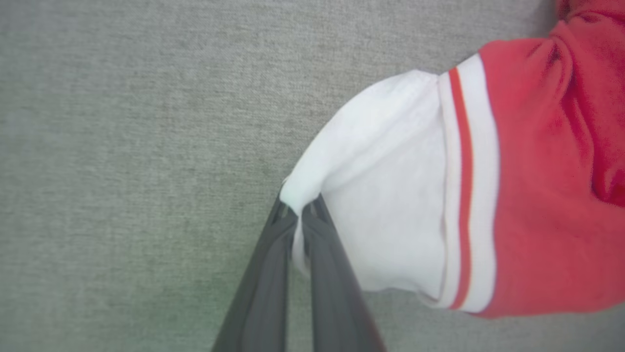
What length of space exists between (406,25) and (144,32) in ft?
0.44

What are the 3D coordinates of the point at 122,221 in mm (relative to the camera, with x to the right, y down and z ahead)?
(-83, 23, 104)

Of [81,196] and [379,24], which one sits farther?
[379,24]

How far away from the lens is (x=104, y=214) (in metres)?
0.10

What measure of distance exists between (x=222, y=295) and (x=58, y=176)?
9.1 cm

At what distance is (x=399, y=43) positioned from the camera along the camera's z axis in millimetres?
124

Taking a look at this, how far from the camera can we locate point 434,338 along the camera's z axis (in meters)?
0.12

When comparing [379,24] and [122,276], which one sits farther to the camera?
[379,24]

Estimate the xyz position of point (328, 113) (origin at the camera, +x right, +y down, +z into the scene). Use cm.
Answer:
(0.9, -2.7, 11.7)

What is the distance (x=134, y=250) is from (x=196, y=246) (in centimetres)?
2.7

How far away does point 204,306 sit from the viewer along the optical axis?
10.6cm

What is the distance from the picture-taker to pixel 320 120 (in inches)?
4.57

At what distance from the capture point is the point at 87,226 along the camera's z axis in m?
0.10

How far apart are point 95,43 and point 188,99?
0.178 feet

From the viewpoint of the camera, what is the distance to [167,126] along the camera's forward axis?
0.11m

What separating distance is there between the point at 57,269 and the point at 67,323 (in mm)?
24

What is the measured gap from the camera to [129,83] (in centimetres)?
10.9

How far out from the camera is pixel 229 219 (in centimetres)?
10.9

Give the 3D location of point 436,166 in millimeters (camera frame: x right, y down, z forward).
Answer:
(57, -1, 109)

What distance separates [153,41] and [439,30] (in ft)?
0.49
